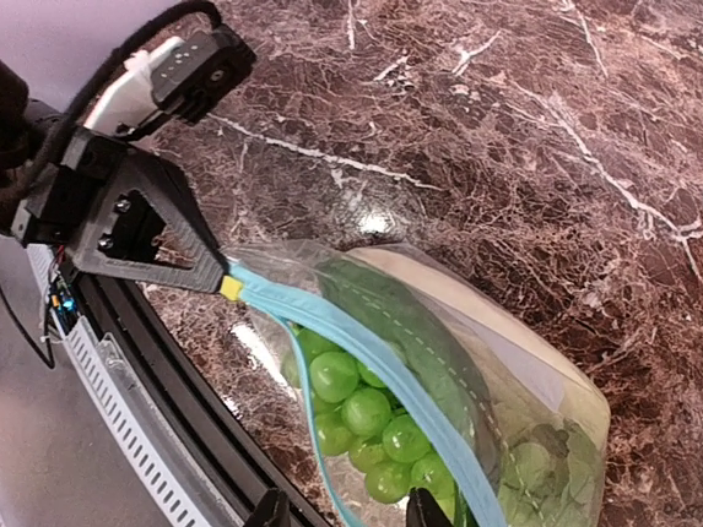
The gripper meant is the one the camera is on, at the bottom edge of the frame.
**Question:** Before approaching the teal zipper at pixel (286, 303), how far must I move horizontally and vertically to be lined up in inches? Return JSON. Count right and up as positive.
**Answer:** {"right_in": -0.9, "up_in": 0.6}

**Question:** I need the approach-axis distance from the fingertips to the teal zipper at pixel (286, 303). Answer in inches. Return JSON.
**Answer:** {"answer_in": 3.2}

